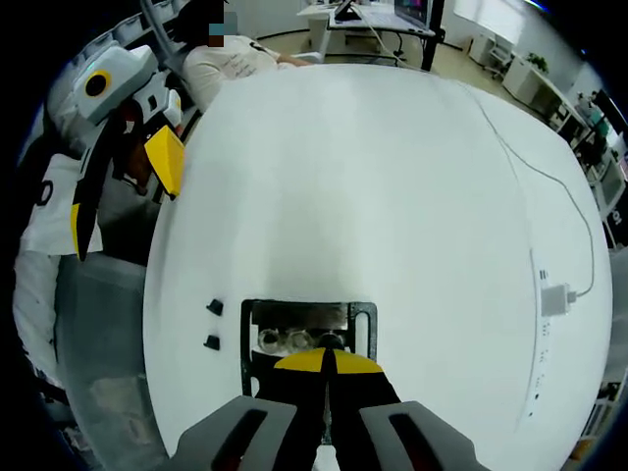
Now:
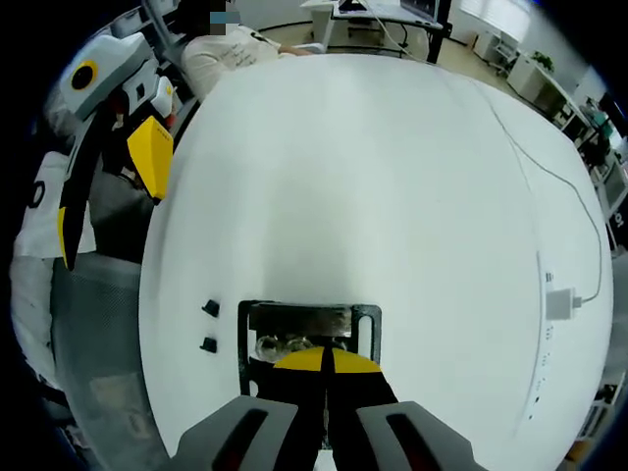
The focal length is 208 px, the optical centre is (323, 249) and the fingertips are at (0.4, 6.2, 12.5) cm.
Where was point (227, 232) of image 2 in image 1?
[229, 235]
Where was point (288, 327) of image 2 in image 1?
[289, 322]
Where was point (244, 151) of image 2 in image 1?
[245, 159]
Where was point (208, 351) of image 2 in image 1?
[211, 349]
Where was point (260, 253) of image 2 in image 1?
[261, 255]
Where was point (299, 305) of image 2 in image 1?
[299, 302]
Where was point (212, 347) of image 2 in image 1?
[215, 345]
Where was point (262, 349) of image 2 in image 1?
[264, 343]
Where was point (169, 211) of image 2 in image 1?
[172, 216]
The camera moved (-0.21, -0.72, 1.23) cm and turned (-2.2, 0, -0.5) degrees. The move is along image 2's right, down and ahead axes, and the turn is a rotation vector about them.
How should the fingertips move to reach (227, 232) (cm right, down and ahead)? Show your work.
Same point in image 1: (229, 235)
Lens distortion: small
Without the rotation = (229, 235) rotated by (2.2, 0, 0.5) degrees = (229, 226)
Parallax in y = 226 - 232 = -6 px, too small to triangulate
Depth ~ 21.1 cm
Right of the camera ~ -10.6 cm
Down from the camera ~ -2.0 cm
From the fingertips = (right, down, depth) - fingertips = (-10.6, -2.0, 21.1) - (0.4, 6.2, 12.5) = (-11.0, -8.2, 8.6) cm
If I closed now, would that point be between the fingertips? no
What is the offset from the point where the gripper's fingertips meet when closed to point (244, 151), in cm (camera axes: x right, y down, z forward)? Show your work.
Same point in image 1: (245, 159)
Lens distortion: too large to triangulate
Depth ~ 23.9 cm
Right of the camera ~ -10.4 cm
Down from the camera ~ -13.0 cm
From the fingertips = (right, down, depth) - fingertips = (-10.4, -13.0, 23.9) - (0.4, 6.2, 12.5) = (-10.8, -19.2, 11.4) cm
If I closed now, would that point be between the fingertips? no
